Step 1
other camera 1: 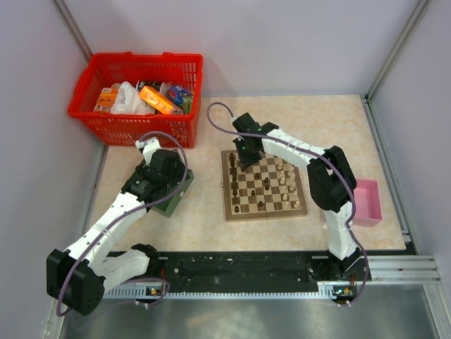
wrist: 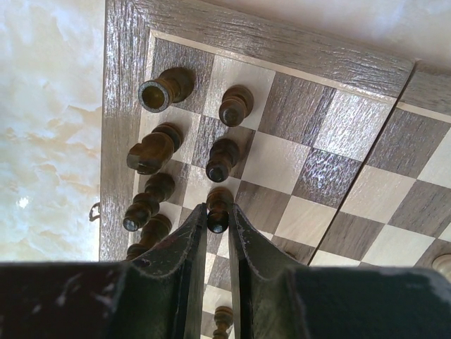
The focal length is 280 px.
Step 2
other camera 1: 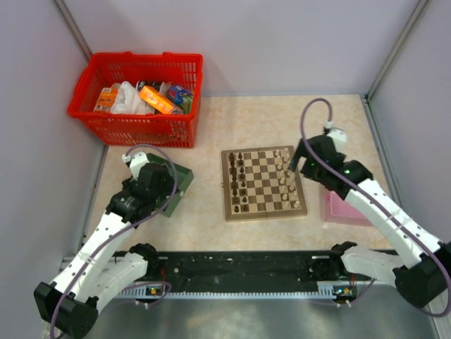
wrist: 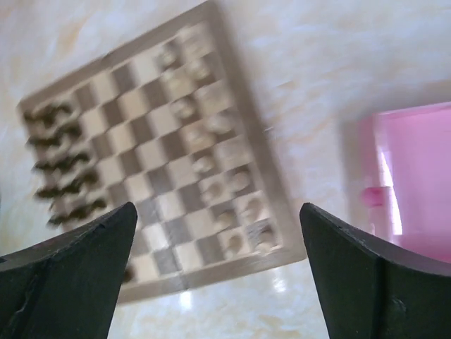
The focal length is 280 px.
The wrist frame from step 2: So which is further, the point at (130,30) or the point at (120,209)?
The point at (130,30) is deeper.
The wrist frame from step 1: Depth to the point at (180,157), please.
Somewhere near 15.9 centimeters.
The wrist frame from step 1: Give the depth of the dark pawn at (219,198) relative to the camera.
Around 15.8 centimeters.
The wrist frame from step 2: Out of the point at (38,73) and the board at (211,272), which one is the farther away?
The point at (38,73).
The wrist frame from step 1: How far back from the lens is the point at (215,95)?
About 13.9 centimeters from the camera.
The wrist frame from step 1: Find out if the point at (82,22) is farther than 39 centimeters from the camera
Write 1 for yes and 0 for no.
0
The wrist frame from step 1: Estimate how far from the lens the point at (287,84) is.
It's roughly 13.1 centimeters from the lens.
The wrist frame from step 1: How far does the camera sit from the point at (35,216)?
I'd estimate 23.5 centimeters.
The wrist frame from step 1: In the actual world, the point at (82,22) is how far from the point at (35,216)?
roughly 16.7 centimeters
